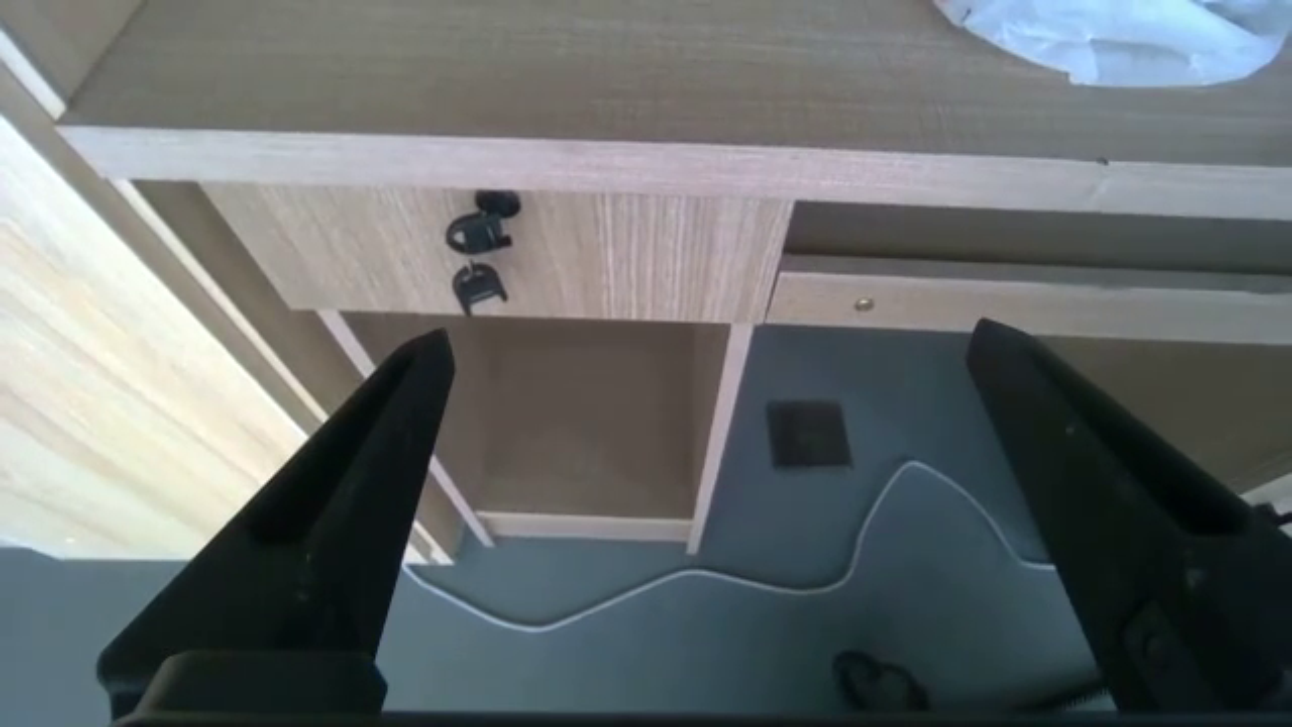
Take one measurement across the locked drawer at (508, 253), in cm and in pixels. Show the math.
True size ≈ 29.0 cm
Edges: (247, 245), (778, 262)
Apparent size = √((778 - 247)² + (262 - 245)²) = 531 px
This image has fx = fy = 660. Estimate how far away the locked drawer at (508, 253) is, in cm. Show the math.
Distance = focal length · true size / apparent size = 660 · 29.0 / 531 = 36.0 cm
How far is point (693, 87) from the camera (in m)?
0.295
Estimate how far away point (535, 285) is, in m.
0.380
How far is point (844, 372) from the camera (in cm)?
109.0
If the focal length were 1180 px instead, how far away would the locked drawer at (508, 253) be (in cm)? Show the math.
Distance = focal length · true size / apparent size = 1180 · 29.0 / 531 = 64.4 cm
